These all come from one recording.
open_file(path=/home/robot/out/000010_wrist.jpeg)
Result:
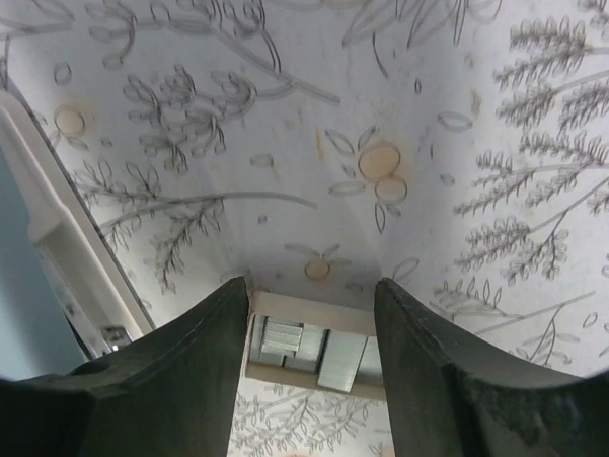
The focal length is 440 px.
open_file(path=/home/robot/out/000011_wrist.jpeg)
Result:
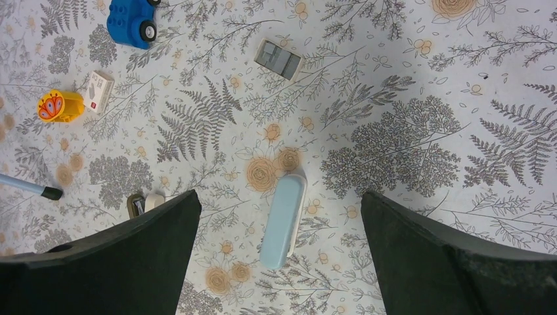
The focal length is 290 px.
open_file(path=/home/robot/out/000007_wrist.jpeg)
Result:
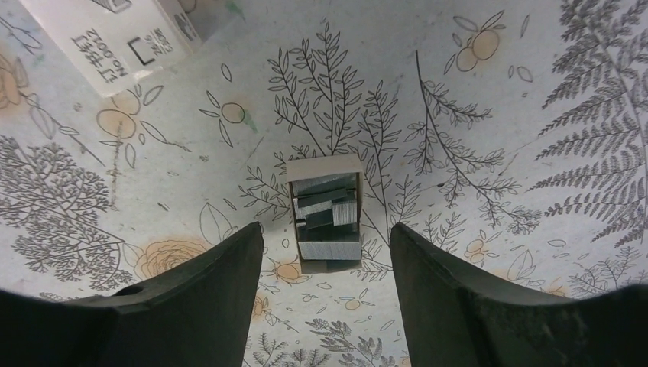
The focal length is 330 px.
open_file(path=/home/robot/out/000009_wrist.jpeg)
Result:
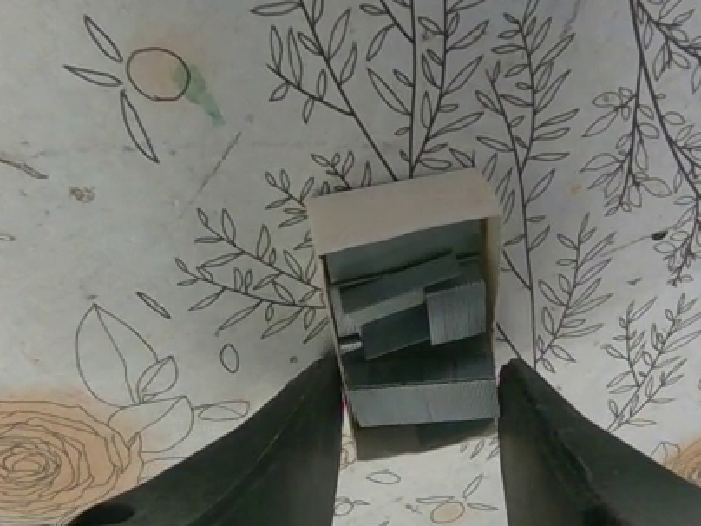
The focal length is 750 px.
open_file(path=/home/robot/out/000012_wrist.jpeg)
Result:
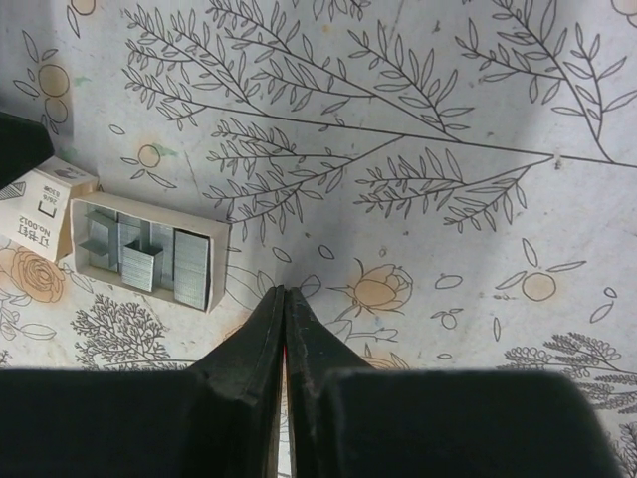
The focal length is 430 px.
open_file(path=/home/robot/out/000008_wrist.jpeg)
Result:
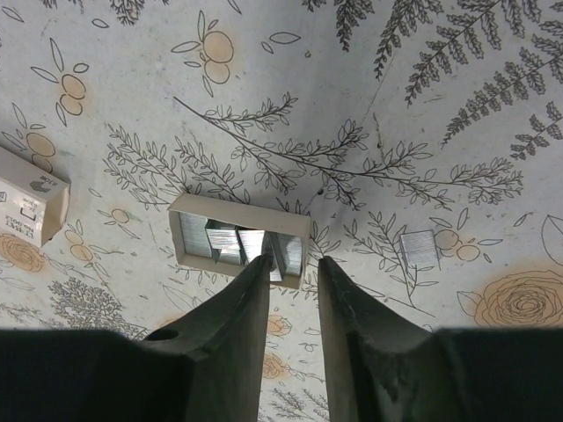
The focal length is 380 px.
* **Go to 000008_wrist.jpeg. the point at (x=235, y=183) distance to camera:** 0.15 m
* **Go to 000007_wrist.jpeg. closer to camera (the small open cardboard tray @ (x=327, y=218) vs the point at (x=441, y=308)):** The point at (x=441, y=308)
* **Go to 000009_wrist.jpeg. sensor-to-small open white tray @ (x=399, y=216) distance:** 0.12 m
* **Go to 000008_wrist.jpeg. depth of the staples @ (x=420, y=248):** 0.15 m
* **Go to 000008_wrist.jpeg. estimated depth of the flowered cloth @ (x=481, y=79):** 0.11 m
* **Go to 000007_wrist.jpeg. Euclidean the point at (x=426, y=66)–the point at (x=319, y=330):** 0.17 m
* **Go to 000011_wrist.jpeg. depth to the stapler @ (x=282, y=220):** 0.31 m
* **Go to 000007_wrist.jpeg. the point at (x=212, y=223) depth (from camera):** 0.15 m
